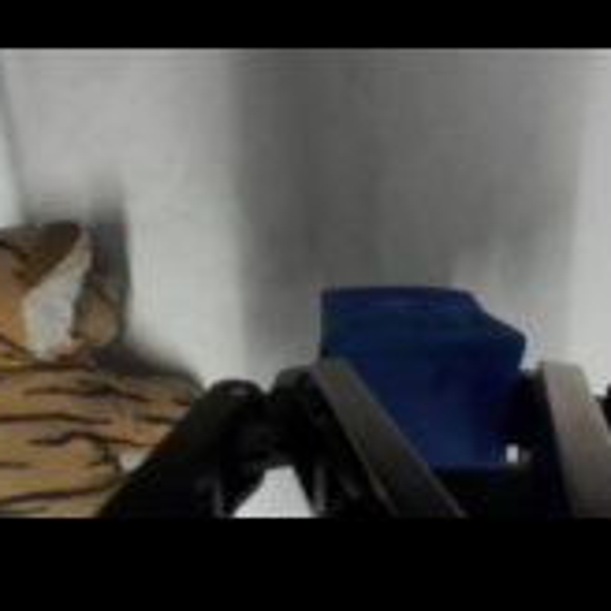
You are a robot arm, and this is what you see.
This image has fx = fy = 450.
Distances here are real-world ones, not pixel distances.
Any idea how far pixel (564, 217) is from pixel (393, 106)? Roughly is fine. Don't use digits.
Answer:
Nine centimetres
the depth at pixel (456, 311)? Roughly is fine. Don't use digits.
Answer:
Fourteen centimetres
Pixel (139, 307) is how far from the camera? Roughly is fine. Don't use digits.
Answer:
Twenty centimetres
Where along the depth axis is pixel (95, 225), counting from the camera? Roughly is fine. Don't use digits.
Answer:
Twenty centimetres
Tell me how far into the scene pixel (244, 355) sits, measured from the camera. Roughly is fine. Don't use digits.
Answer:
Twenty-one centimetres
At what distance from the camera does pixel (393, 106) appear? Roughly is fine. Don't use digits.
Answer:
Eighteen centimetres
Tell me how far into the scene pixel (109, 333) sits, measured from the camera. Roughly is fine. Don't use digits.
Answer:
Nineteen centimetres
